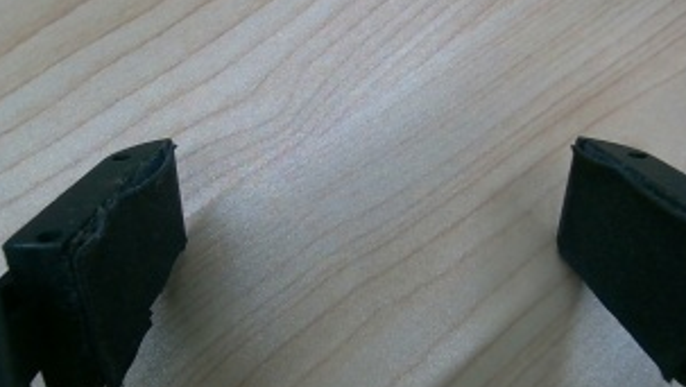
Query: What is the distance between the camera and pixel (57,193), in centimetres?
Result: 10.4 centimetres or so.
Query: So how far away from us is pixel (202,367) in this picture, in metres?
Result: That's 0.092 metres.
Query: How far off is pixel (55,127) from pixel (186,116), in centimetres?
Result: About 3.0 centimetres.
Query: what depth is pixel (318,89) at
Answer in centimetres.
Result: Close to 11.6 centimetres.
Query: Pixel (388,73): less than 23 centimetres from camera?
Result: yes
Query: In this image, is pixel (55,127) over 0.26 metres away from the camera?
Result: no
